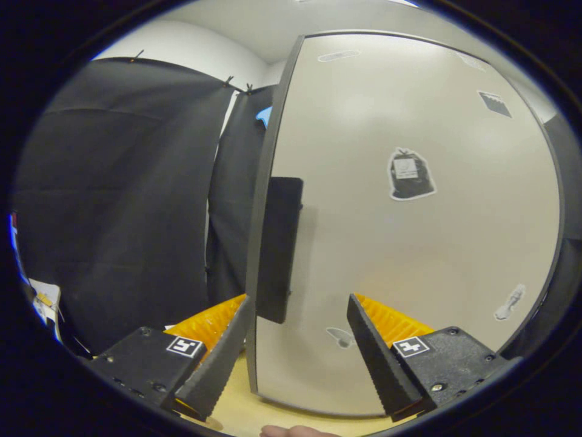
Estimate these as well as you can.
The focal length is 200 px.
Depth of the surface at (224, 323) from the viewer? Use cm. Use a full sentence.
From the viewpoint of this photo, the surface at (224, 323) is 10 cm away.

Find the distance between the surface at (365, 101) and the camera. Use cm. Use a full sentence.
The surface at (365, 101) sits 16 cm from the camera.

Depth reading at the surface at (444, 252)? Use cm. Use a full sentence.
The distance between the lens and the surface at (444, 252) is 12 cm.

